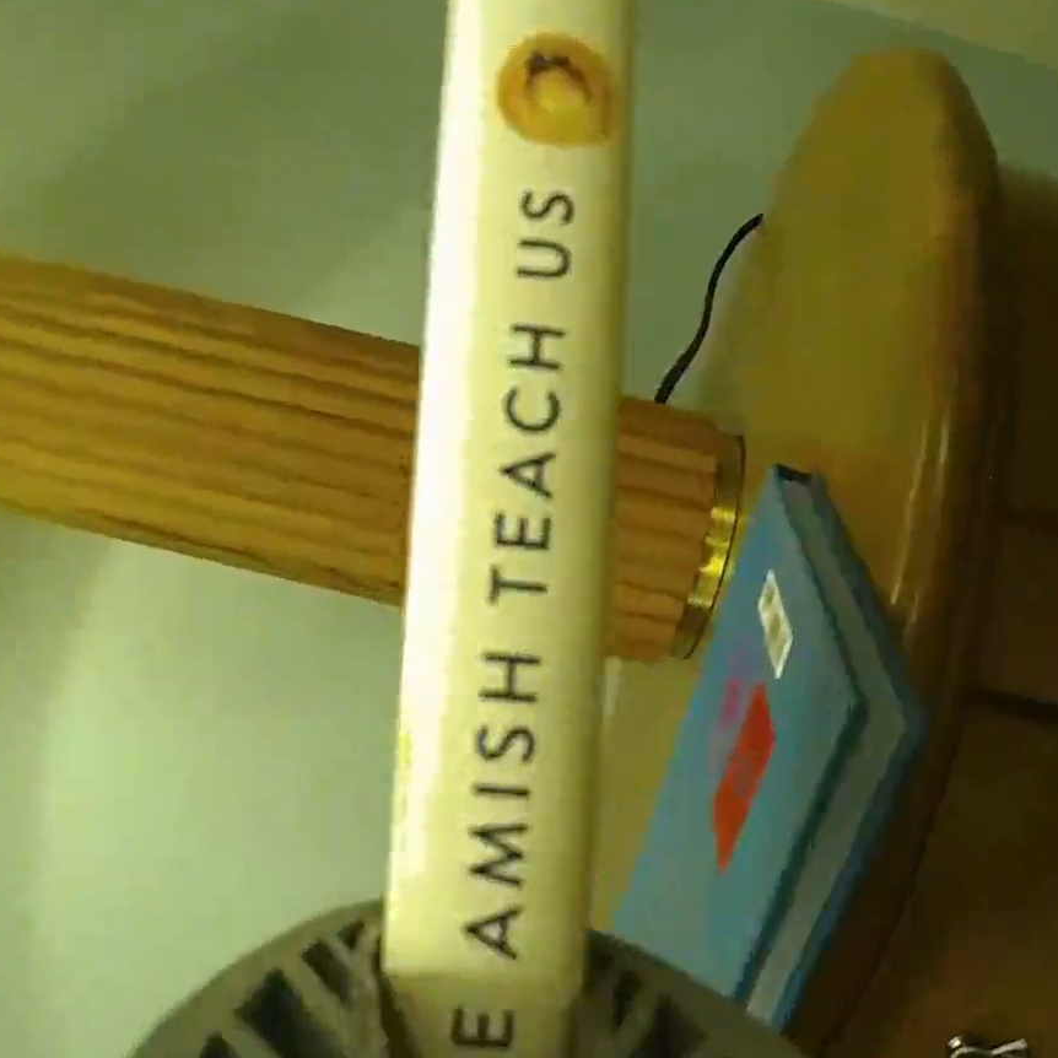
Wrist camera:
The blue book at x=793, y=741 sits 29.0cm from the camera.
